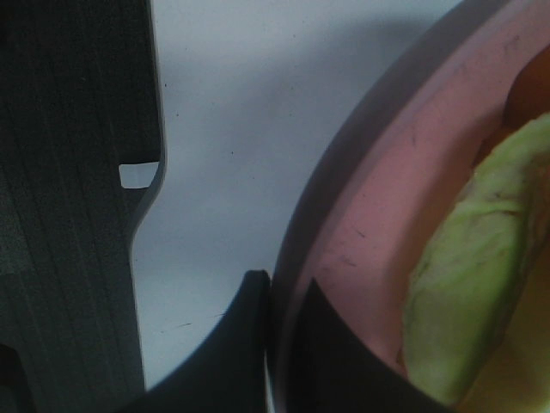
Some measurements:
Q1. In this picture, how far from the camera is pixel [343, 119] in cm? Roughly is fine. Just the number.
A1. 26

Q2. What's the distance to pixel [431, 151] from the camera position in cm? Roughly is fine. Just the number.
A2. 11

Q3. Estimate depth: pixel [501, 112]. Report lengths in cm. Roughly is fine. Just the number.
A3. 11

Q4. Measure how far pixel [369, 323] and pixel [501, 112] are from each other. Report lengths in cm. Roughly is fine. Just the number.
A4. 7

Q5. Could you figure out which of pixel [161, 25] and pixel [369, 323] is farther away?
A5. pixel [161, 25]

